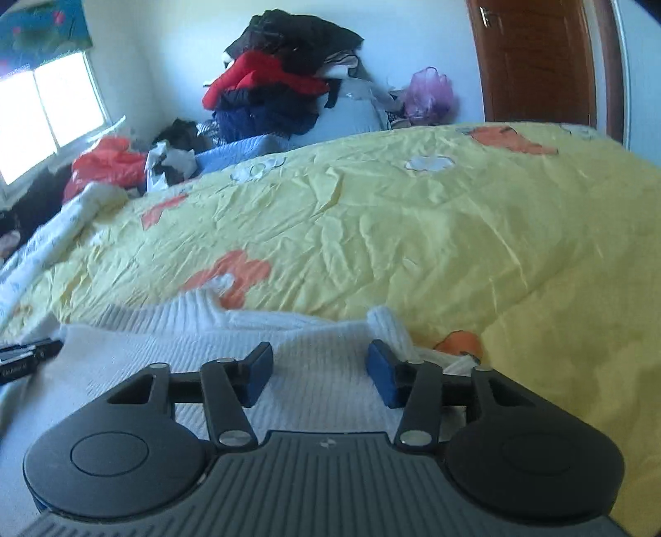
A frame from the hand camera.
Input: When you look at this picture and think about how far things are from the camera, which would you say is nearer, pixel (432, 46) or pixel (197, 190)?
Output: pixel (197, 190)
Input: When you look at this picture and think about how far things are from the camera, which would you say is nearer, pixel (360, 138) or pixel (225, 285)?
Output: pixel (225, 285)
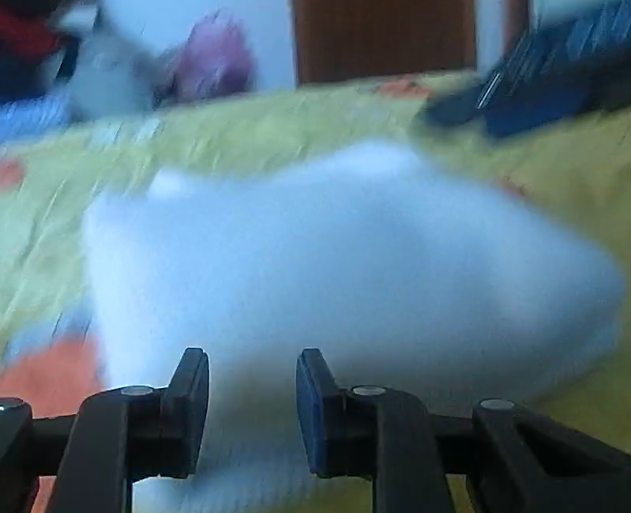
Input: When you look at this picture and think about how far things are from the camera, which would you say is nearer, pixel (356, 273) or pixel (28, 152)?
Output: pixel (356, 273)
Input: When you look at this picture and think about how far things are from the camera, which would you say is nearer, pixel (398, 337) or pixel (151, 160)?
Output: pixel (398, 337)
